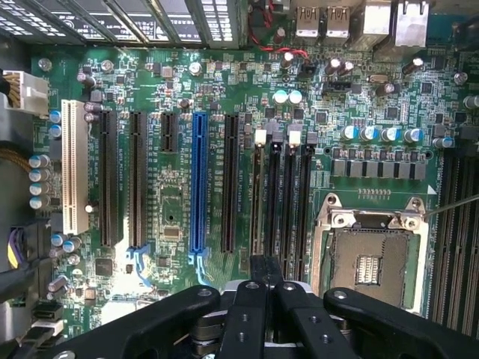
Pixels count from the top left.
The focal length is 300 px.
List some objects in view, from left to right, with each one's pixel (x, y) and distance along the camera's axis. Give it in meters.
- white power connector: [33, 91]; 0.175 m
- white power connector: [58, 326]; 0.202 m
- green motherboard: [223, 158]; 0.189 m
- red wire: [268, 16]; 0.160 m

